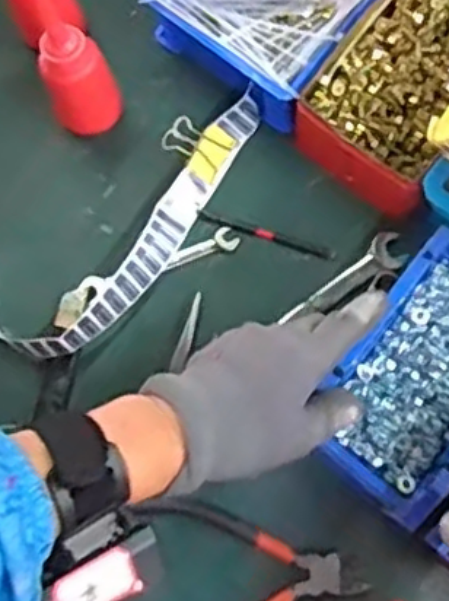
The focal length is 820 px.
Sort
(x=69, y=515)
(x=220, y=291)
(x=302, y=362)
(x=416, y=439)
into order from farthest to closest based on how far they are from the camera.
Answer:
(x=220, y=291)
(x=416, y=439)
(x=302, y=362)
(x=69, y=515)

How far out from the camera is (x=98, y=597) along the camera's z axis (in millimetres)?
440

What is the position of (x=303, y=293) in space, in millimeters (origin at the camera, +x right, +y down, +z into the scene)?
(58, -5, 604)

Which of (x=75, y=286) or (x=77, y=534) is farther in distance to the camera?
(x=75, y=286)

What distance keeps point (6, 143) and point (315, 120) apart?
243 millimetres

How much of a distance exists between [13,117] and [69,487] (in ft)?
1.128

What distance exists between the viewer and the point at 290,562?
552 mm

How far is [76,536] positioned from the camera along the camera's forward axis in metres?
0.436

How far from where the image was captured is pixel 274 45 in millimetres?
598

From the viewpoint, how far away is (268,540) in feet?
1.839

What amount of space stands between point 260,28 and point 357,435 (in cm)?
30.0

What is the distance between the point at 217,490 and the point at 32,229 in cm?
23.1

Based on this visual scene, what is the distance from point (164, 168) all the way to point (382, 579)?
1.057 ft

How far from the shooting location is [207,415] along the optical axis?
457 millimetres

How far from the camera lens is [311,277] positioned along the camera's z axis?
0.606 m

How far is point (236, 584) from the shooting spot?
55.7cm

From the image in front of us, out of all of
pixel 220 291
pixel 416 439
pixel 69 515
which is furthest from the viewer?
pixel 220 291

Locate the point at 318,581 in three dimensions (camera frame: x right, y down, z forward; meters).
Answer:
(0.060, 0.170, 0.548)

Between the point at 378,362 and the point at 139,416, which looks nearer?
the point at 139,416

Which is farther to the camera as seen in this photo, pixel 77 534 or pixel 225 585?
pixel 225 585

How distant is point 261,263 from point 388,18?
212 mm

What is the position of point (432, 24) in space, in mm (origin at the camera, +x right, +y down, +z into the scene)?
(161, -214, 607)

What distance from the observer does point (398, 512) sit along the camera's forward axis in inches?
20.98
